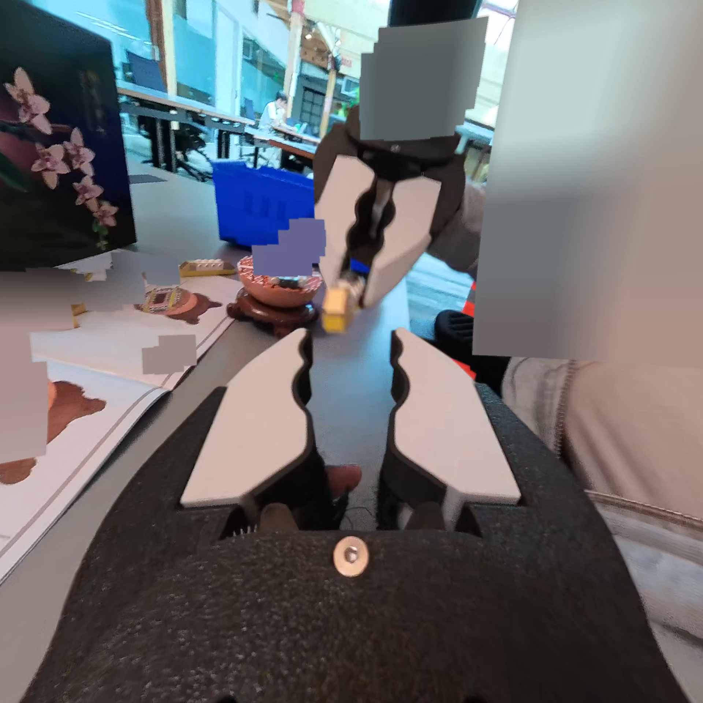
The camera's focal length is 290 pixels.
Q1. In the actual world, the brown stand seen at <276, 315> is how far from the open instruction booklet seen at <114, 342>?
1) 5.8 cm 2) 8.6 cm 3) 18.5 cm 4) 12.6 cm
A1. 4

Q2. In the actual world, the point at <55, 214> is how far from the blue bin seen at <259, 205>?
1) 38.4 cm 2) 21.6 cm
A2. 2

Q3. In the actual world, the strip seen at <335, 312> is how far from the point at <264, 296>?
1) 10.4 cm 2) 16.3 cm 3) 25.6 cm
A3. 2

